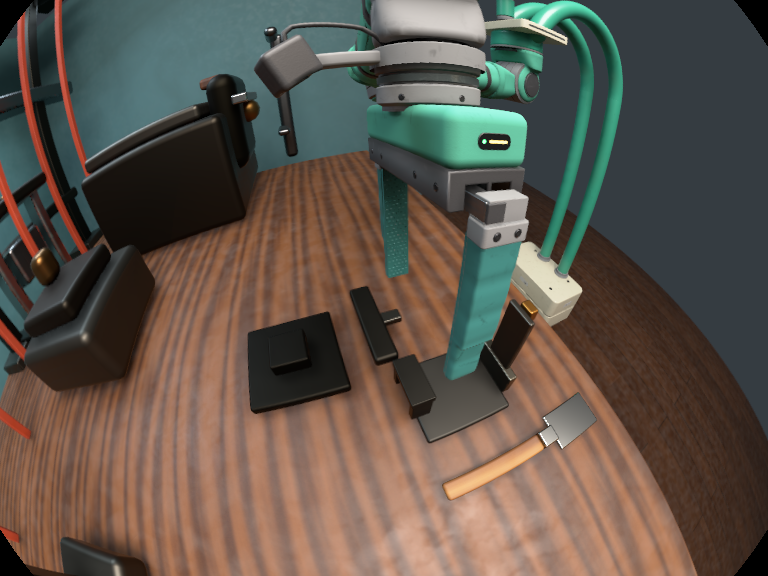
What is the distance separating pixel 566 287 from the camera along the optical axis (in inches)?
43.76

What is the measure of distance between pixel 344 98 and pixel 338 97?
0.173 feet

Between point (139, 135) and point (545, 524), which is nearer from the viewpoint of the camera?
point (545, 524)

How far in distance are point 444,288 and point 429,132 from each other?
51.6cm

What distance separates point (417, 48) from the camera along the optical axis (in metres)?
0.10

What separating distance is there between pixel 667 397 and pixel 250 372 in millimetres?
2153

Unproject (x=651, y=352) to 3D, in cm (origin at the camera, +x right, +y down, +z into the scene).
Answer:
(184.1, 44.4, 119.8)

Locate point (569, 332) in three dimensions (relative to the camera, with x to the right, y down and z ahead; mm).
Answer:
(1151, 276, 1412)

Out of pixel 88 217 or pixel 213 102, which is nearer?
pixel 213 102

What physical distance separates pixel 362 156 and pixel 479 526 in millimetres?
1563

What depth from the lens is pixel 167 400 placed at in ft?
1.31

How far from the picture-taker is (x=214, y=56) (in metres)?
1.27

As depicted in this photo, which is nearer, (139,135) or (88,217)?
(139,135)

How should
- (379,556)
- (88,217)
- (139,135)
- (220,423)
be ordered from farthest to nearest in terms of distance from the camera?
(88,217), (139,135), (220,423), (379,556)

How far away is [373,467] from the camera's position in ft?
1.11

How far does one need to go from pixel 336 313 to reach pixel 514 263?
18.52 inches

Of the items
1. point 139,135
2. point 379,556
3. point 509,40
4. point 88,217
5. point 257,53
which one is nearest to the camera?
point 379,556

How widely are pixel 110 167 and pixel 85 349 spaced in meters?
0.67

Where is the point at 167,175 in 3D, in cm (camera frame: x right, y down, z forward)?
(-73.4, -38.2, 66.7)

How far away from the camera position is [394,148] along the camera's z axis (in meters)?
0.15

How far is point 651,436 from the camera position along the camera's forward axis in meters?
0.82

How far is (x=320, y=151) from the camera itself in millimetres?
2155

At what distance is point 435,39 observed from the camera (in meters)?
0.10
